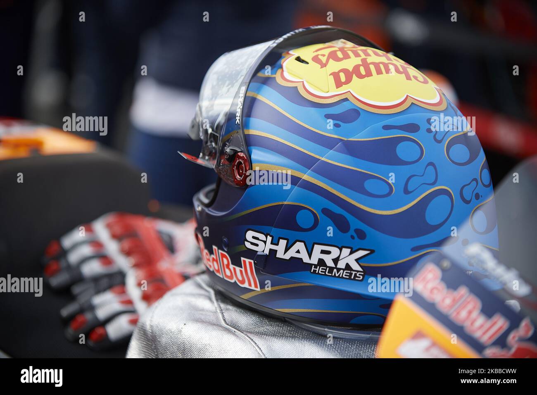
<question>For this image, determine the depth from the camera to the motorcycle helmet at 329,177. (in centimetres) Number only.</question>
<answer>80.7</answer>
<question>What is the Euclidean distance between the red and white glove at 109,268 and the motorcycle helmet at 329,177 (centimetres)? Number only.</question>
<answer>39.9</answer>
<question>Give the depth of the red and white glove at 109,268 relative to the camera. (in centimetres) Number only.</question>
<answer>109.5</answer>
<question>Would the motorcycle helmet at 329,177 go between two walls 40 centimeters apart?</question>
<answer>yes</answer>
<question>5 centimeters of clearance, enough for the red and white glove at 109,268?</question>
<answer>no</answer>
